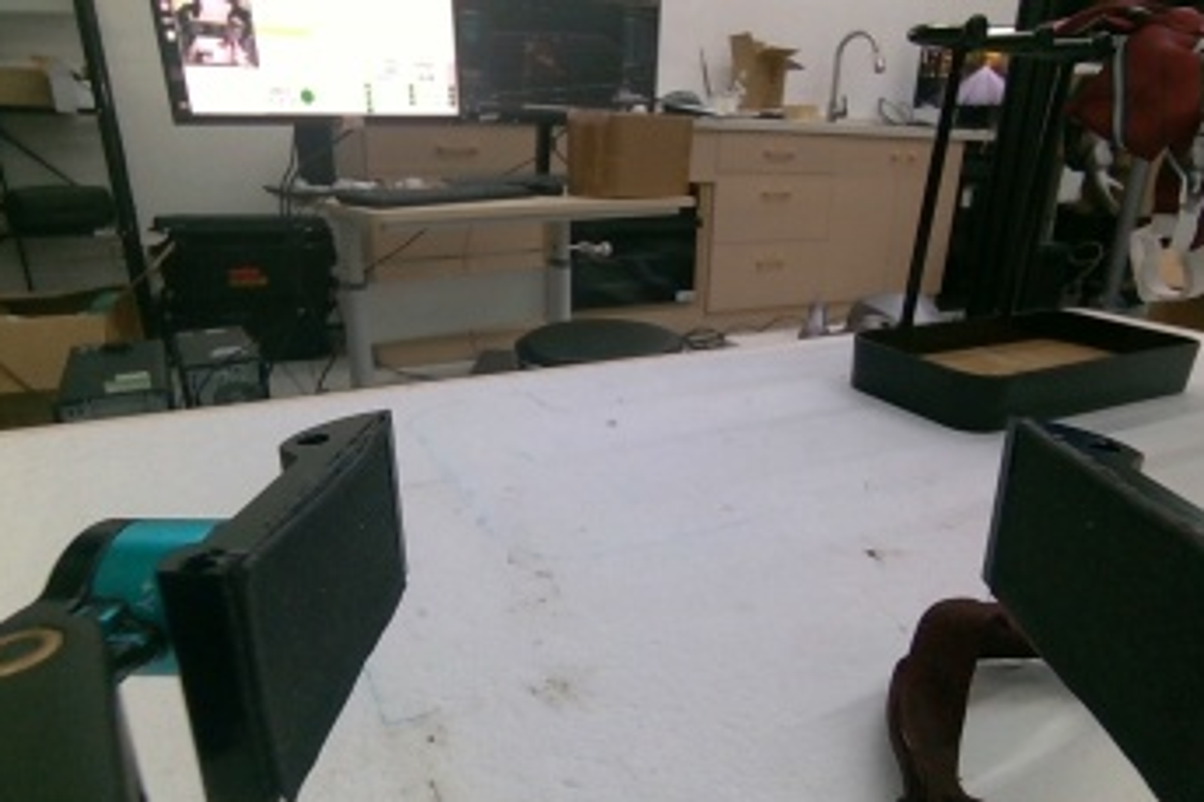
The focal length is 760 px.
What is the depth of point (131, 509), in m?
0.287
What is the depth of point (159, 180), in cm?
256.6
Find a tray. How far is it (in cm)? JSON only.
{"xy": [971, 376], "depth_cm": 37.4}
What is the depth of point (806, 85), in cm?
319.5
